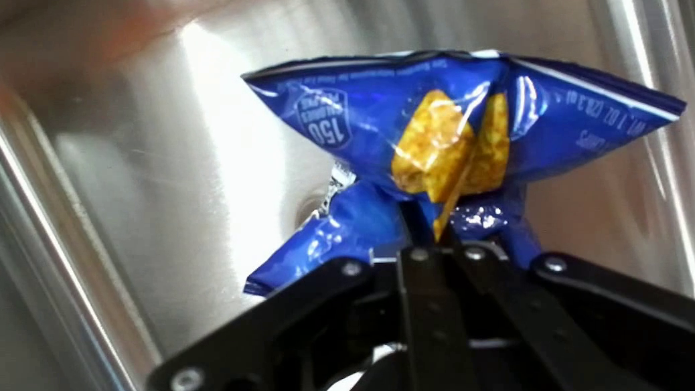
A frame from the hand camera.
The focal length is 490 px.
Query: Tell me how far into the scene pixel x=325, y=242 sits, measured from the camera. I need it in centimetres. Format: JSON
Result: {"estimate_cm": 16.0}
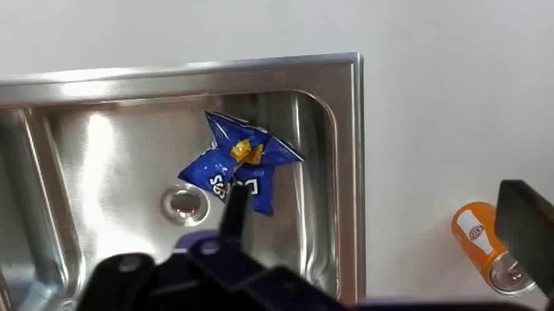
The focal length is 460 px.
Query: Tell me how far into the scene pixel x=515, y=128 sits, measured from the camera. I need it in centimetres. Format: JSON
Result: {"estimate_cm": 51.5}
